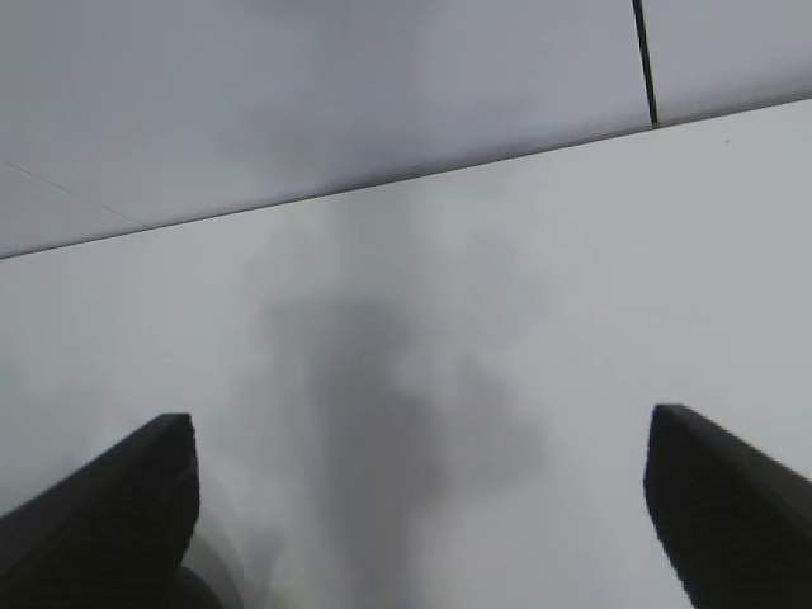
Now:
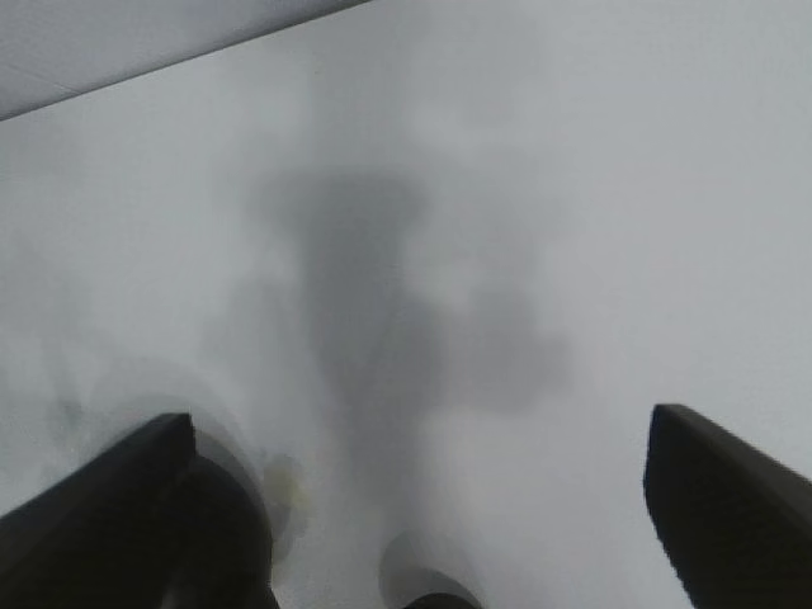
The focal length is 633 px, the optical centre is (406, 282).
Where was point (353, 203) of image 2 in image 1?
[364, 349]
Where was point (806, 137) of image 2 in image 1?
[756, 327]
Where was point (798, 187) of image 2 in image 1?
[751, 368]
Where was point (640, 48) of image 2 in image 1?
[616, 241]
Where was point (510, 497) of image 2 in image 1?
out of view
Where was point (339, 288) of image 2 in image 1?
[345, 426]
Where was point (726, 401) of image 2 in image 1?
hidden
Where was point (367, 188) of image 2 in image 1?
[378, 337]
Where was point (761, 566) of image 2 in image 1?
on the gripper
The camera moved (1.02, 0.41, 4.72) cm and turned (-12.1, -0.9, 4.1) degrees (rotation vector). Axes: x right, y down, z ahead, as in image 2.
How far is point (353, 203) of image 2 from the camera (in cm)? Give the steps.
Match in image 1: (364, 349)
Lens distortion: small
Corrected for the turn = (364, 349) rotated by (12.1, 0.9, -4.1) degrees = (374, 217)
Disparity in x = 374 - 353 = 21 px
Pixels from centre = 374 - 406 = -32 px
Depth = (focal length * move right - pixels from centre * move ahead) / disparity = (633 * 1.02 - (-32) * 4.72) / 21 = (645.66 - (-151.04)) / 21 = 796.7 / 21 = 37.9 cm
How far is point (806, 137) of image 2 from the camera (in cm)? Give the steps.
Match in image 1: (756, 327)
Lens distortion: small
Corrected for the turn = (756, 327) rotated by (12.1, 0.9, -4.1) degrees = (771, 166)
Disparity in x = 771 - 806 = -35 px
Pixels from centre = 771 - 406 = 365 px
Depth = (focal length * move right - pixels from centre * move ahead) / disparity = (633 * 1.02 - 365 * 4.72) / (-35) = (645.66 - 1722.8) / (-35) = -1077.14 / (-35) = 30.8 cm
